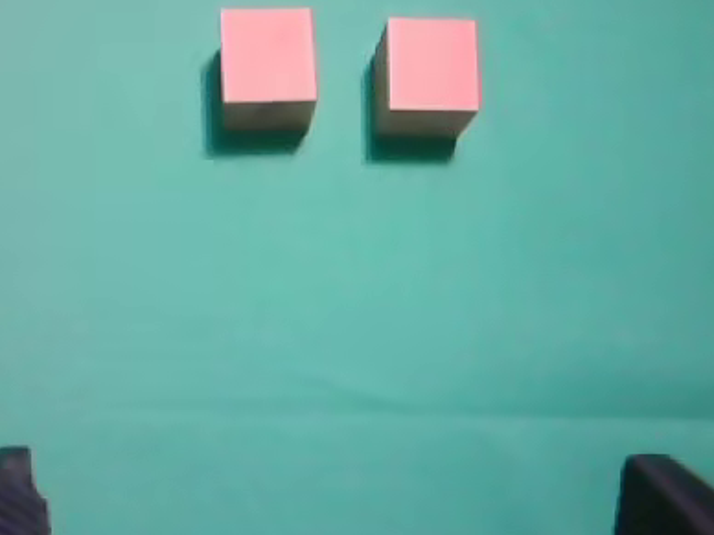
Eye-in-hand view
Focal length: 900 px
1. Between the spot at pixel (173, 85) and the spot at pixel (610, 284), how far is it, in centimeters?
About 16.8 cm.
2. Work out how far the spot at pixel (177, 438) is from the spot at pixel (613, 61). (in centimeters)
About 20.6 cm.
3. Estimate the distance from the camera to the spot at pixel (173, 85). (in centimeters)
About 31.2 cm.
